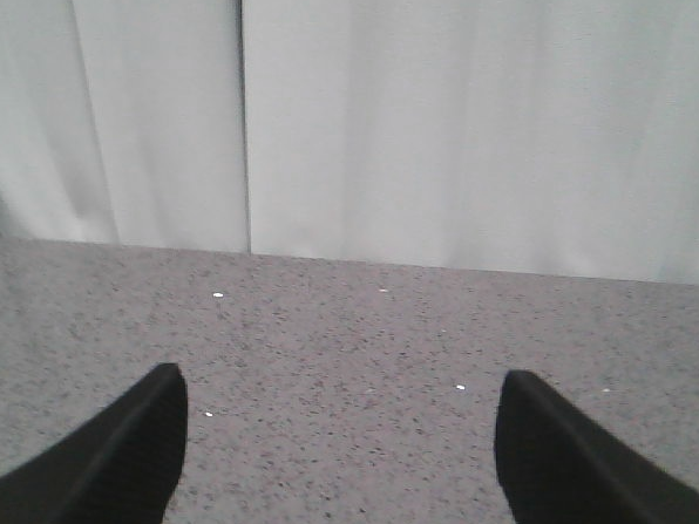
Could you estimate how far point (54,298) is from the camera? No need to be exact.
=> Close to 46 centimetres.
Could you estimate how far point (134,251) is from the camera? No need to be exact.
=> Close to 52 centimetres.
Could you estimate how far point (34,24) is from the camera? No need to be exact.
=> Close to 42 centimetres.
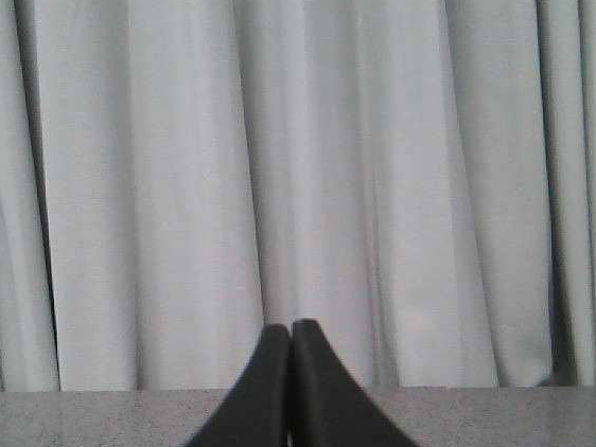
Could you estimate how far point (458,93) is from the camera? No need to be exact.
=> Close to 65 centimetres.
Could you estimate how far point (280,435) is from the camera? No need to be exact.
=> Close to 7 centimetres.
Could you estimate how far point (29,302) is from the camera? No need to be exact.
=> Close to 65 centimetres.
